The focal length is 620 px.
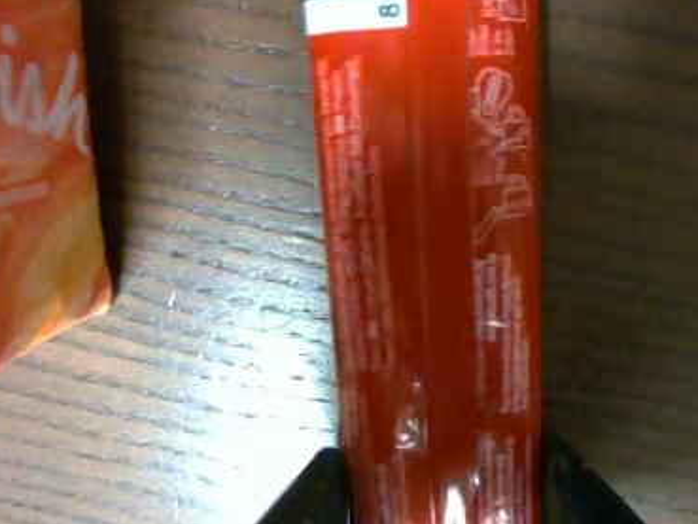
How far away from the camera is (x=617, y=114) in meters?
0.079

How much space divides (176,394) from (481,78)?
0.228 ft

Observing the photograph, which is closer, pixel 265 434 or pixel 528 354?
pixel 528 354

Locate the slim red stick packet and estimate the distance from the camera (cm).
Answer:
(436, 218), 7.6 cm

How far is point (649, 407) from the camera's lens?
0.087m

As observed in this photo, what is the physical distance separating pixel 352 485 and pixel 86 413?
0.050 m

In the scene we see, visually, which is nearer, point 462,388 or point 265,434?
point 462,388

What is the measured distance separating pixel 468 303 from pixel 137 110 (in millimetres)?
56

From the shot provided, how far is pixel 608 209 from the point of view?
82 millimetres

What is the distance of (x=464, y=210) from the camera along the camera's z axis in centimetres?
7.5

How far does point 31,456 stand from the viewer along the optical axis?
0.371 ft

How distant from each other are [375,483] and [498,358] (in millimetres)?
25

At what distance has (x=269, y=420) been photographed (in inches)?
4.01

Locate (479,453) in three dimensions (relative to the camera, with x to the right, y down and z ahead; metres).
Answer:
(0.018, 0.026, 0.082)

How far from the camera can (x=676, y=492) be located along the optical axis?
8.8cm

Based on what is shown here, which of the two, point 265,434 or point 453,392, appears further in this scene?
point 265,434

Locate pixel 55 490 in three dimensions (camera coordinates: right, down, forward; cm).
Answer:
(-5.1, 4.0, 11.4)

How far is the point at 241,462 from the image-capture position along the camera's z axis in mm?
105
